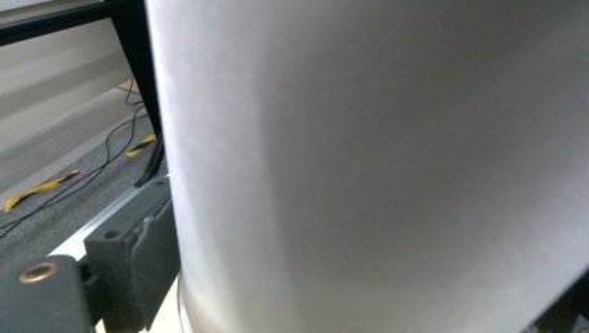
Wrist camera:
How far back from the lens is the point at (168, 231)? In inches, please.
The camera is 3.1 in from the point at (168, 231).
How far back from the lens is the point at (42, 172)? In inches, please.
It's about 54.4 in away.
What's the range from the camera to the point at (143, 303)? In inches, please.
Somewhere near 2.8 in.
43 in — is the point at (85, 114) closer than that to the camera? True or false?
False.
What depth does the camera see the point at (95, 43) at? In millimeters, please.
1337 mm from the camera.
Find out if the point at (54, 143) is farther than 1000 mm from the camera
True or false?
True.
